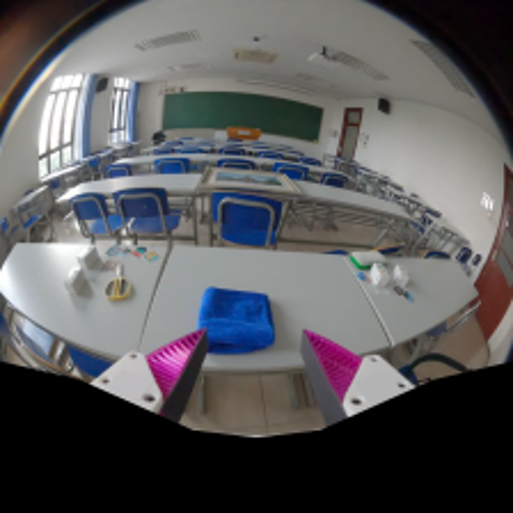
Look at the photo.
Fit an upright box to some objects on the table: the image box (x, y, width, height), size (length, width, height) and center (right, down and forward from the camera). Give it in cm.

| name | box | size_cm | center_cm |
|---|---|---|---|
| blue folded towel | [197, 286, 78, 67] | [15.4, 14.2, 4.4] | [-4.4, 13.4, 41.3] |

